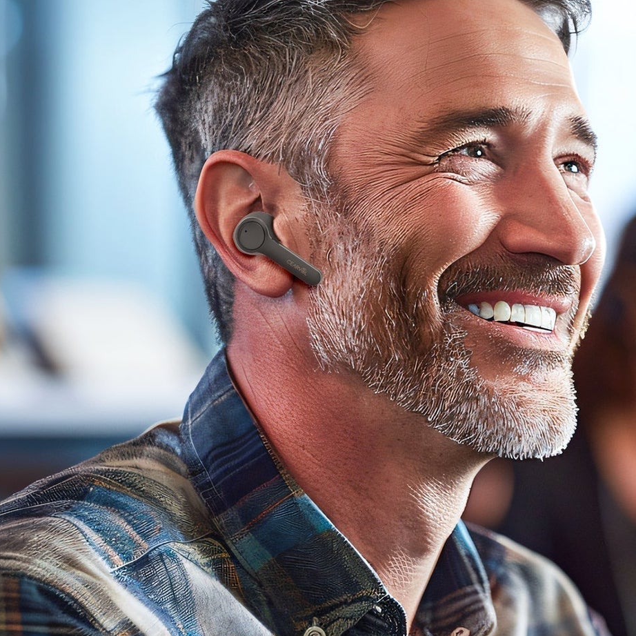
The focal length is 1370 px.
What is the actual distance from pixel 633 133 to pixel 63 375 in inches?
99.1

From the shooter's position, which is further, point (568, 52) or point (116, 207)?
point (116, 207)

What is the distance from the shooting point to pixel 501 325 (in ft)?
2.40

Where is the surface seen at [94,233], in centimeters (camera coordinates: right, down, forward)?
(-84, -32, 521)

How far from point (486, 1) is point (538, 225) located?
132 millimetres

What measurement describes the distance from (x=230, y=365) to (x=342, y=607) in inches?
6.3

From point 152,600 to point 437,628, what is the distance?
21 centimetres

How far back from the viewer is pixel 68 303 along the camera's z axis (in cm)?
405

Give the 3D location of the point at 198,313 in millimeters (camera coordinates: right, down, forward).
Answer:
(-452, -17, 5209)

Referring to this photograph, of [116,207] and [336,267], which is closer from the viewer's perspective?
[336,267]

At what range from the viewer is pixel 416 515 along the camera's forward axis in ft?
2.52

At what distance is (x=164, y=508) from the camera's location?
2.42 ft

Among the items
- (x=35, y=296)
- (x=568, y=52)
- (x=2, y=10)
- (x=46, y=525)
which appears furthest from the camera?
(x=2, y=10)

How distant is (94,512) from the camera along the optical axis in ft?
2.31

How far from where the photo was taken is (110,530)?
70 cm

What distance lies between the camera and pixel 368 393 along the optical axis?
74 cm

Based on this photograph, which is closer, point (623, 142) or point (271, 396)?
point (271, 396)

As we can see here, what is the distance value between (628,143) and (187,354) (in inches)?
78.4

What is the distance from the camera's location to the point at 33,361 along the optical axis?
3.84 m

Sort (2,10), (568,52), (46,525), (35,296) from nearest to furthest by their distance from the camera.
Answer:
(46,525)
(568,52)
(35,296)
(2,10)

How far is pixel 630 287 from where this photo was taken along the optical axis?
89.8 inches

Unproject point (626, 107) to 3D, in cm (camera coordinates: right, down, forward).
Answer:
(117, -80, 516)

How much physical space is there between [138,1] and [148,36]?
137 millimetres
